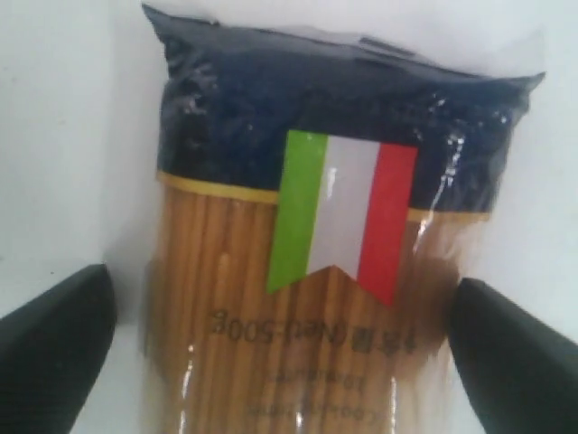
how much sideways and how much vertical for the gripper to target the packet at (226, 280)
The alignment correction needed for the packet at (226, 280) in the gripper's frame is 1.5 centimetres left and 2.2 centimetres up.
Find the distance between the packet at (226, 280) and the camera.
The packet at (226, 280) sits 9.9 centimetres from the camera.
